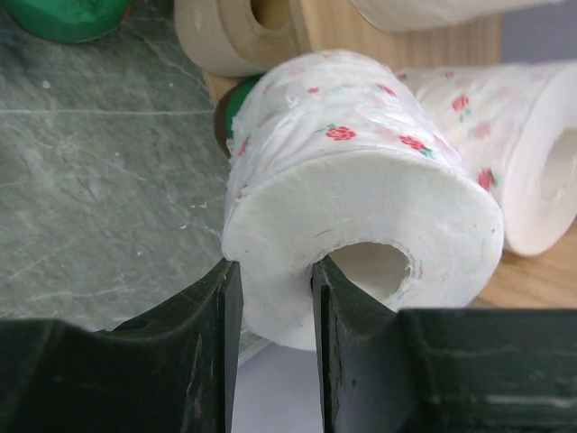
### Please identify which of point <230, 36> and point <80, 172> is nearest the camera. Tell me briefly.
Point <230, 36>, it seems.

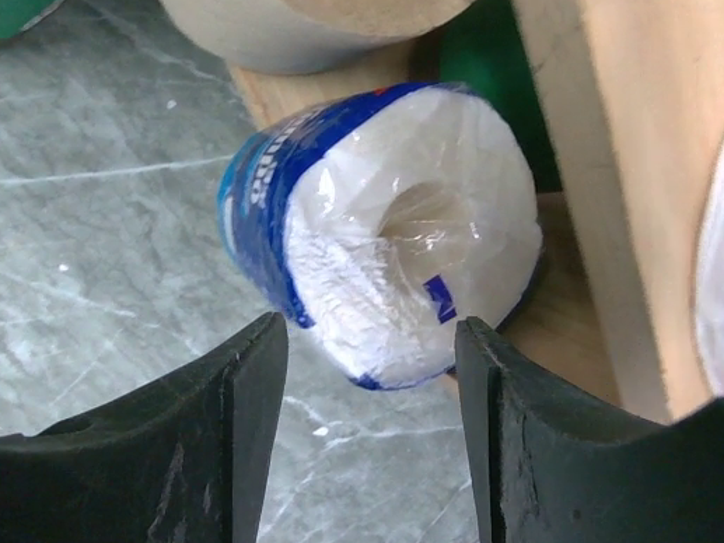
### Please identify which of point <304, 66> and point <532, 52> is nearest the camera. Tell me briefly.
Point <532, 52>, it seems.

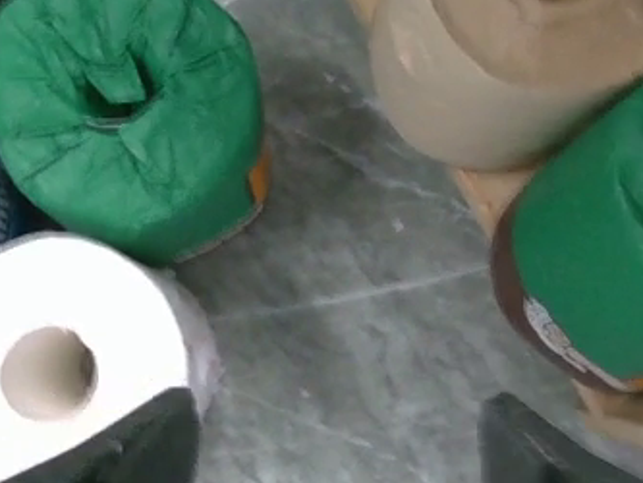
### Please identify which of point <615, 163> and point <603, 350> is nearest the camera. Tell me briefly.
Point <615, 163>, it seems.

